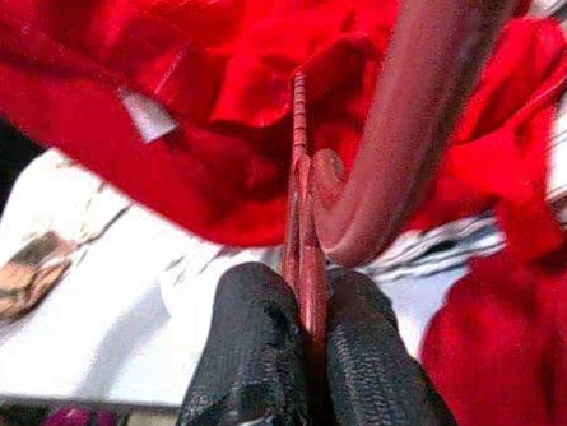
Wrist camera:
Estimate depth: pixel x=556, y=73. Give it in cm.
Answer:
It's about 20.9 cm away.
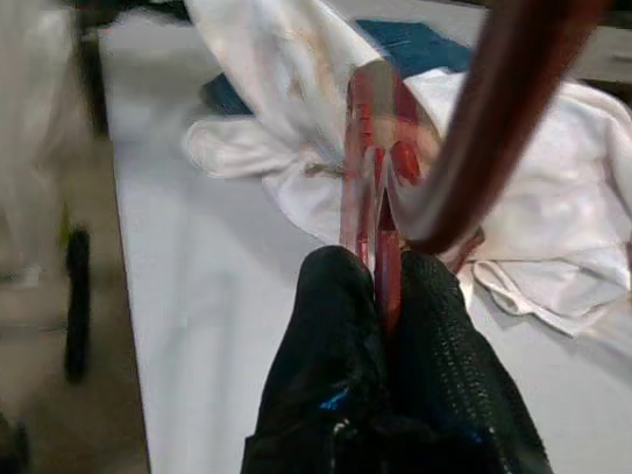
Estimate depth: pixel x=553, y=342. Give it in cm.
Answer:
It's about 30.6 cm away.
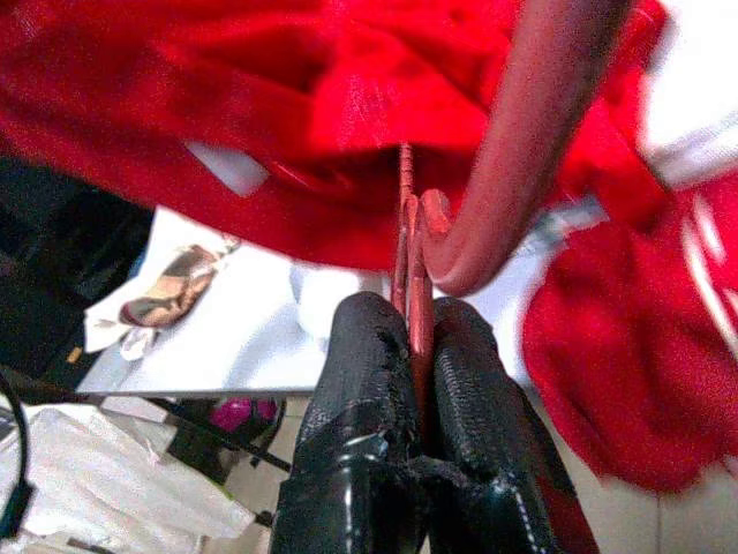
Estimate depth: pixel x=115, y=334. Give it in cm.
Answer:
It's about 74.0 cm away.
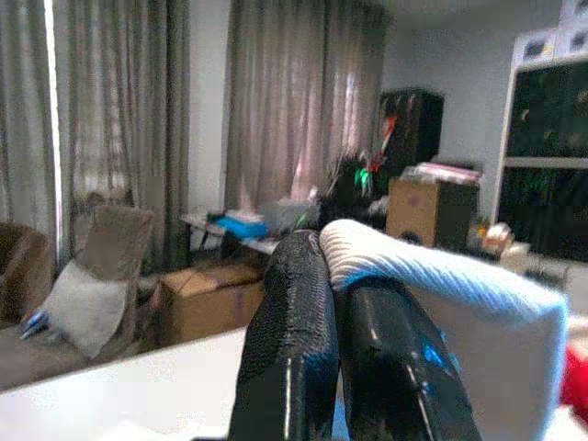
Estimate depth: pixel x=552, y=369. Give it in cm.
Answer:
It's about 7.9 cm away.
